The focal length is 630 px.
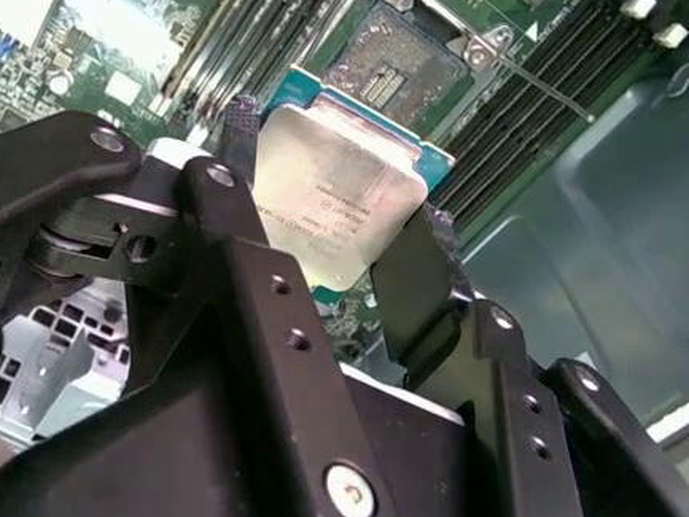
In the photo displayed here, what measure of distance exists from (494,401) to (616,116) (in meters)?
0.240

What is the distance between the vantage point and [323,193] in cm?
14.7

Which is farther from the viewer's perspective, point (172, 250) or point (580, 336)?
point (580, 336)

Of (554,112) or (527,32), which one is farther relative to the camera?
(554,112)

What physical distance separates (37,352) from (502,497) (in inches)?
11.71

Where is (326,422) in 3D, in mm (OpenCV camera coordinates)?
(-2, 18, 69)

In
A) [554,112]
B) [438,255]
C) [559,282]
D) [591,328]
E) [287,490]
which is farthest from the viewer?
[554,112]

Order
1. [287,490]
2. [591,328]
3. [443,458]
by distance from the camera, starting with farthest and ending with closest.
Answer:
[591,328], [443,458], [287,490]

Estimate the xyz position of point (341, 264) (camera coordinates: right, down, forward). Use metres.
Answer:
(-0.001, 0.001, 0.160)

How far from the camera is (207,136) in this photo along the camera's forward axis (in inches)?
10.88

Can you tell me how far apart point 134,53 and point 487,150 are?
0.549 feet

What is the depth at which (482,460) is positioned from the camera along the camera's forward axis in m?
0.087

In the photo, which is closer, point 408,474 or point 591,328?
point 408,474

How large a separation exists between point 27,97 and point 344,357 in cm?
21.9

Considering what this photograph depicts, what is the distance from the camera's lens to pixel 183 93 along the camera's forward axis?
0.273 meters

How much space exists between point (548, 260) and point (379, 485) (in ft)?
0.771

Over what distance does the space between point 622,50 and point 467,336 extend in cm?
21.2

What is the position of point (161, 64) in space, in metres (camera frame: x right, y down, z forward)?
(-0.081, -0.086, 0.270)

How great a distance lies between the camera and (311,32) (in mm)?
264

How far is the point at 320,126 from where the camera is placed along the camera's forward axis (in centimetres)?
13.7

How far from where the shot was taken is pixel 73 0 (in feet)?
0.821

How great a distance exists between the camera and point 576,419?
0.366 ft

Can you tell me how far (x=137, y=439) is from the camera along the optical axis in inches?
2.47
